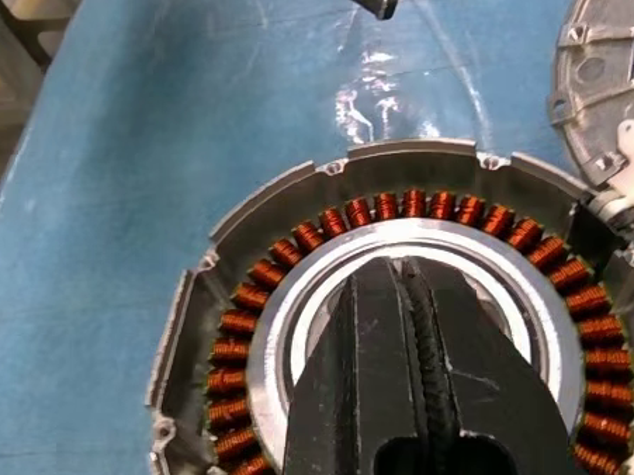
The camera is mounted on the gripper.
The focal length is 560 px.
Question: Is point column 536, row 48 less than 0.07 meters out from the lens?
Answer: No

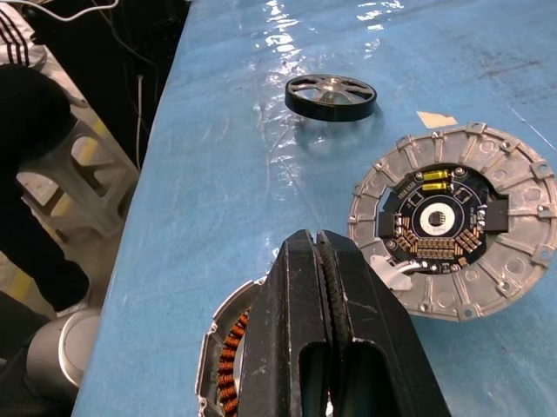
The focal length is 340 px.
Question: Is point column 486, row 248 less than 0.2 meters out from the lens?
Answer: Yes

